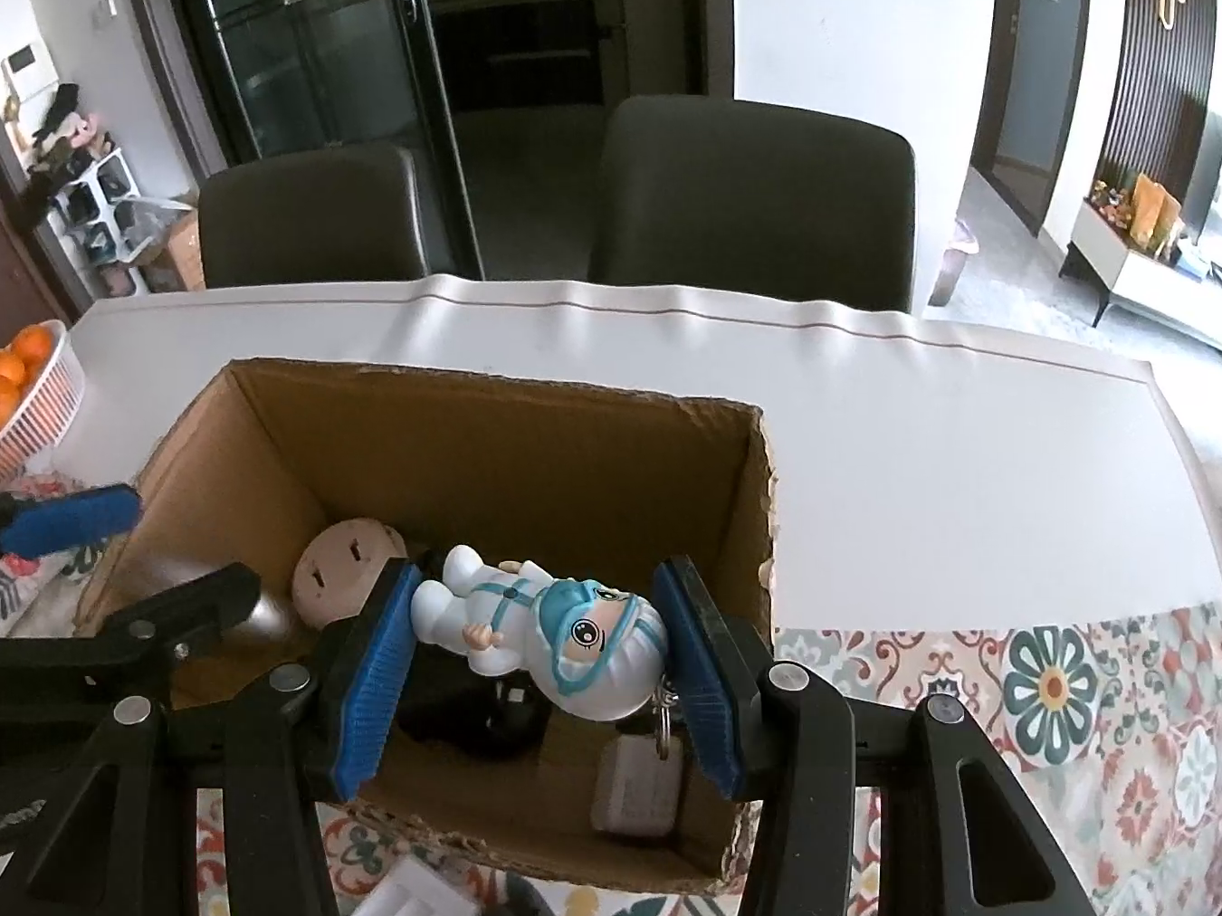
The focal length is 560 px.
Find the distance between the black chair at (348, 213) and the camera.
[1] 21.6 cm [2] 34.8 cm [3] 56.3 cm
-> [3]
